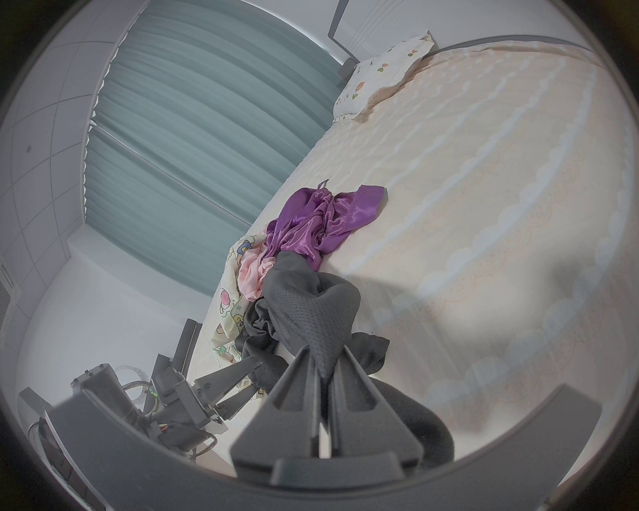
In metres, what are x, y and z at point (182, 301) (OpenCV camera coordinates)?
(-2.053, 0.687, 2.139)

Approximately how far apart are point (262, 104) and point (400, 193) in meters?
1.54

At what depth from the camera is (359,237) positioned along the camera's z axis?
0.23 m

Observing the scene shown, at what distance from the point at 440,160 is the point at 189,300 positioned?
3079 mm

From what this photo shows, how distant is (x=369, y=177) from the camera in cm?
28.0

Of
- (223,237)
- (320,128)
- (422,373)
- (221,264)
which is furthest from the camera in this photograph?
(221,264)

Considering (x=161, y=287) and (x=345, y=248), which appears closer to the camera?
(x=345, y=248)

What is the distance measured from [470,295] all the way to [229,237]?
2.11 meters

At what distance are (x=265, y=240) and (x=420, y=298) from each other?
30.6 cm

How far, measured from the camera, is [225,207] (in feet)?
5.28

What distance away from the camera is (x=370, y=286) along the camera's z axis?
173mm

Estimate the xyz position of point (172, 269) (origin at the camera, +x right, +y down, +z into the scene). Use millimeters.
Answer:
(-2154, 195, 2055)

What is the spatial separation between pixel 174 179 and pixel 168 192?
18.0cm

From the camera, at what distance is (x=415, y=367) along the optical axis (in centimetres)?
10.1

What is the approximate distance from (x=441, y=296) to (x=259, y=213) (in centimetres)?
180.1

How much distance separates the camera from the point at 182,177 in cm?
133.0

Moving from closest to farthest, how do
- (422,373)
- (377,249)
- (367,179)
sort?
(422,373) → (377,249) → (367,179)

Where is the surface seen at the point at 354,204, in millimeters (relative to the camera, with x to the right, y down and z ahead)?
(47, -69, 222)

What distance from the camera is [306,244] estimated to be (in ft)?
0.82

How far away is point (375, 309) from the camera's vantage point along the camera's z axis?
15.6 centimetres

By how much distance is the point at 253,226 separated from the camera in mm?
1294

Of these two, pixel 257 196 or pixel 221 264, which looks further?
pixel 221 264

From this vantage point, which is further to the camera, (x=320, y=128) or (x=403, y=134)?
(x=320, y=128)
